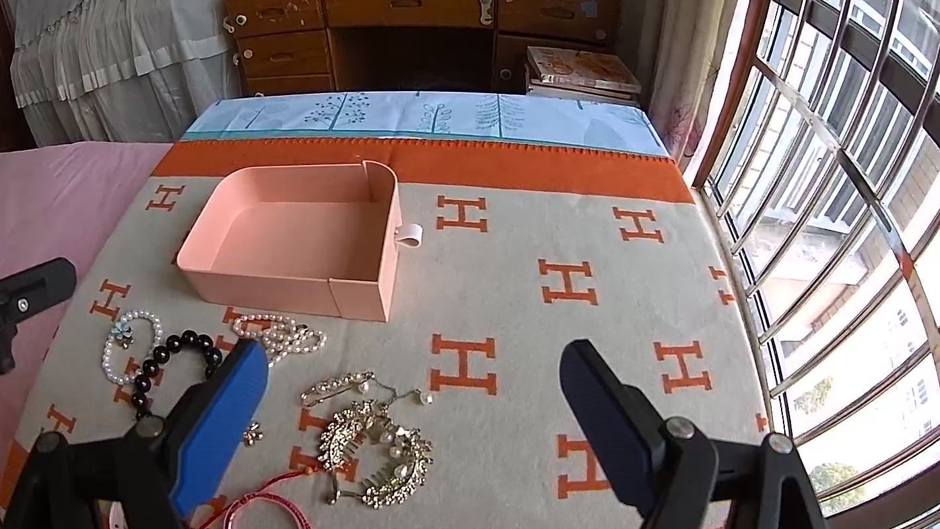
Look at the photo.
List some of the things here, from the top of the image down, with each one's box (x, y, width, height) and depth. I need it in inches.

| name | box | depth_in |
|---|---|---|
| book | [527, 46, 113, 50] | 31.7 |
| pink storage box | [177, 161, 245, 161] | 14.1 |
| white pearl bracelet | [102, 310, 62, 77] | 11.2 |
| white pearl bracelet | [232, 314, 95, 53] | 11.3 |
| black bead bracelet | [130, 330, 92, 89] | 10.9 |
| pearl hair clip | [300, 370, 133, 139] | 9.0 |

